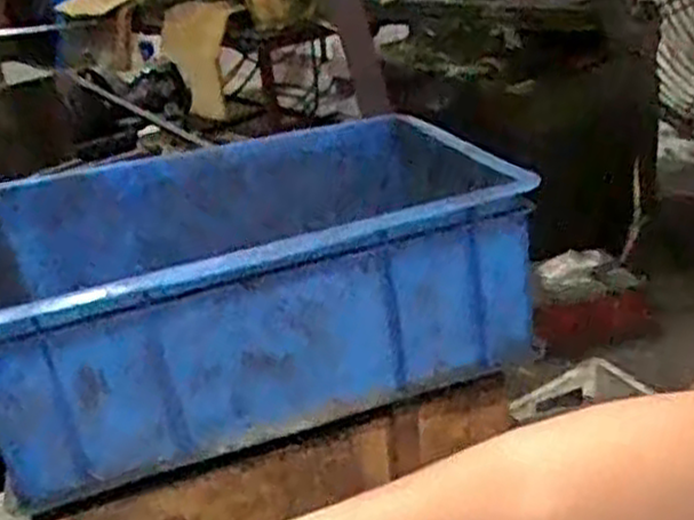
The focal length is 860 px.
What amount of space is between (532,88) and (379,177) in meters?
1.89

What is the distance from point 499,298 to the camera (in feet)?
2.03

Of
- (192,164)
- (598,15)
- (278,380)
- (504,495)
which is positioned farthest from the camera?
(598,15)

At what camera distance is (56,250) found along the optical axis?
2.600ft

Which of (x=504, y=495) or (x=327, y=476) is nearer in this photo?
(x=504, y=495)

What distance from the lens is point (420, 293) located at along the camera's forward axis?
0.60m

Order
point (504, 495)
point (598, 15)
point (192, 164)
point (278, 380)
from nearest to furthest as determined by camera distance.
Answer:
point (504, 495)
point (278, 380)
point (192, 164)
point (598, 15)

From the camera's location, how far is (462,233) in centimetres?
59.1

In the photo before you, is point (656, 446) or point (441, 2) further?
point (441, 2)

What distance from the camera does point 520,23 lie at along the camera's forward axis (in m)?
2.52

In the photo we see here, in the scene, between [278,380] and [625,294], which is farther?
[625,294]

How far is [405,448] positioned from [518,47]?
7.130ft

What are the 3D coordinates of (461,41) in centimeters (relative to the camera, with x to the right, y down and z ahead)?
(36.8, -70.0, 274.3)

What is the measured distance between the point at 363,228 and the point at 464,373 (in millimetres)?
143

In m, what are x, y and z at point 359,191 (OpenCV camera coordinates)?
(0.013, -0.067, 0.847)

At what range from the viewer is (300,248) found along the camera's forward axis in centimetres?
55.8

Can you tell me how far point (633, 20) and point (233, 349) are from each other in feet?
6.70

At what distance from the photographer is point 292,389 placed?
1.945ft

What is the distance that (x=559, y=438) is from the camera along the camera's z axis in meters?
0.29

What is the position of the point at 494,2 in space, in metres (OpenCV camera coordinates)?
(0.429, -0.746, 2.477)

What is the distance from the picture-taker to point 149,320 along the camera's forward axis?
0.55 metres

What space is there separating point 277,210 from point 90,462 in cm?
33.6

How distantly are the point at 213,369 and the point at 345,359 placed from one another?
0.09 meters
